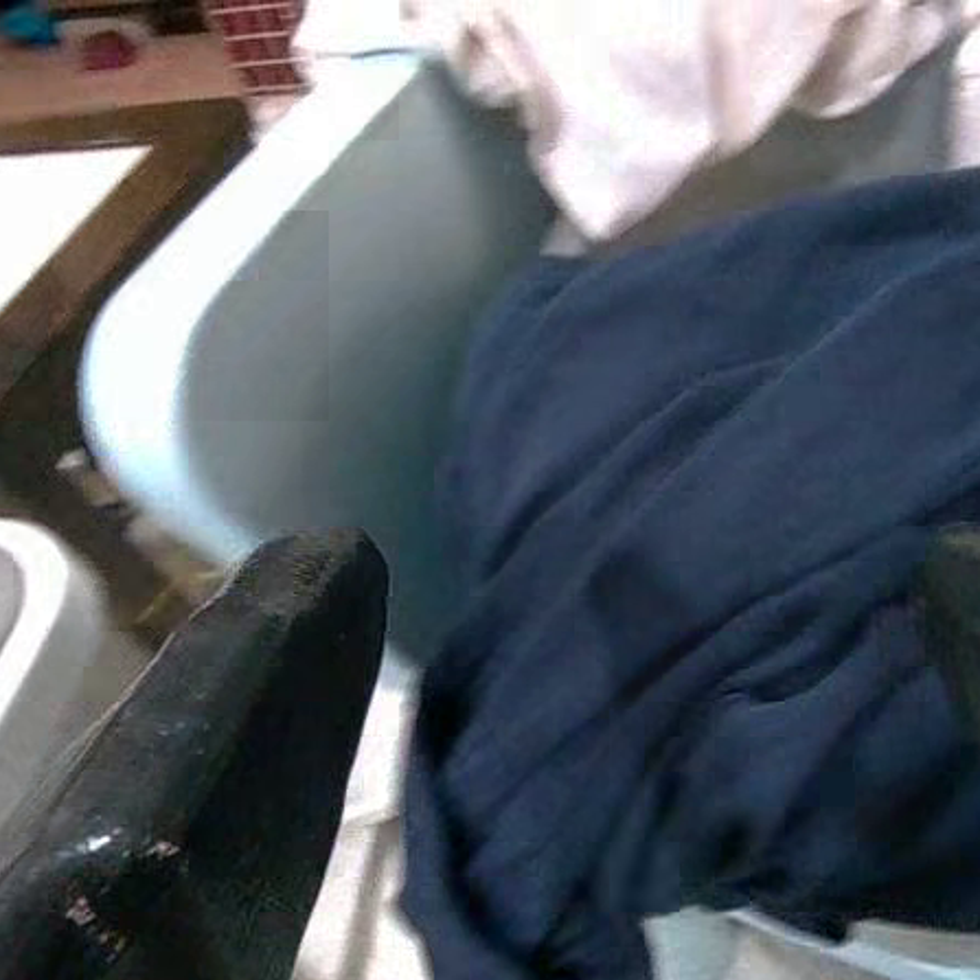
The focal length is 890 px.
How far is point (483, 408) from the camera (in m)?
0.223
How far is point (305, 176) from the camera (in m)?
0.227
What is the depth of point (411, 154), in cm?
25.2
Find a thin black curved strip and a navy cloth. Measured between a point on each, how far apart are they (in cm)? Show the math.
Thin black curved strip: pixel (134, 919), depth ≈ 5.6 cm
Navy cloth: pixel (724, 428), depth ≈ 18.3 cm
Difference across the image ≈ 6.9 cm
Depth difference = 18.3 - 5.6 = 12.7 cm
Straight-line distance = √(difference across the image² + depth difference²) = √(6.9² + 12.7²) = 14.5 cm
